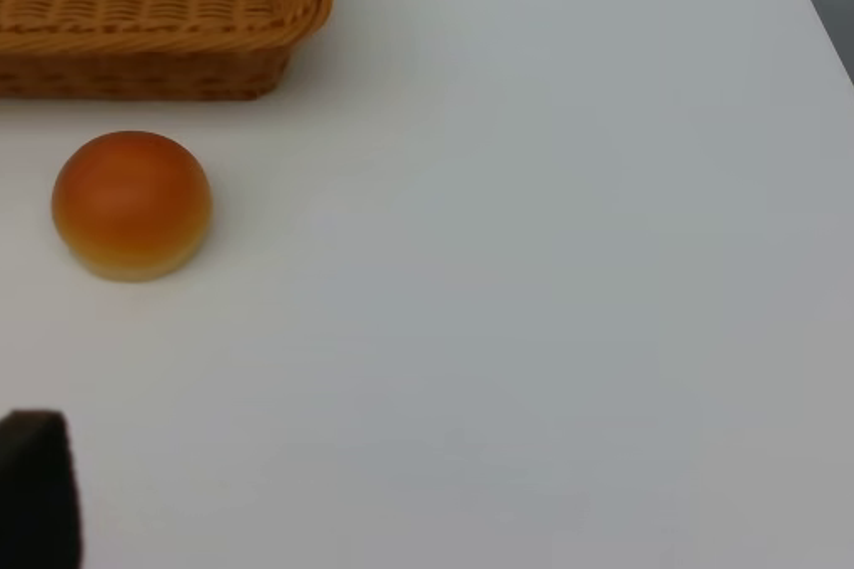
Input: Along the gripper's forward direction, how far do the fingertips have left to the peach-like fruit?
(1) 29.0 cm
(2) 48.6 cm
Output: 1
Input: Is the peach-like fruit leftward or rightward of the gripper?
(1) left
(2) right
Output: 1
